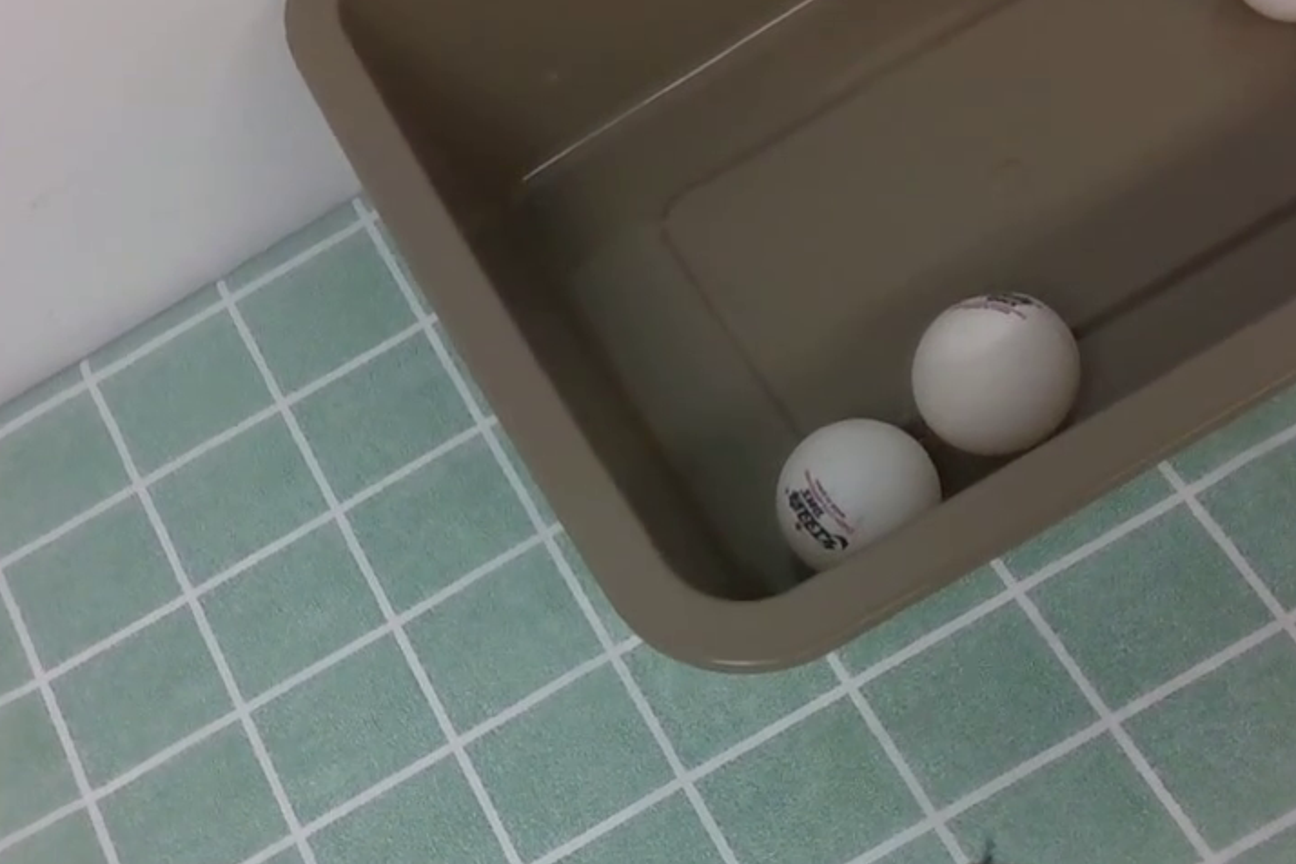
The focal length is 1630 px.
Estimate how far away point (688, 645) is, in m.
0.331
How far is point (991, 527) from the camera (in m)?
0.324
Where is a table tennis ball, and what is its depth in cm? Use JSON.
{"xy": [859, 481], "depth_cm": 40.3}
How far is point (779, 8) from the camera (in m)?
0.478
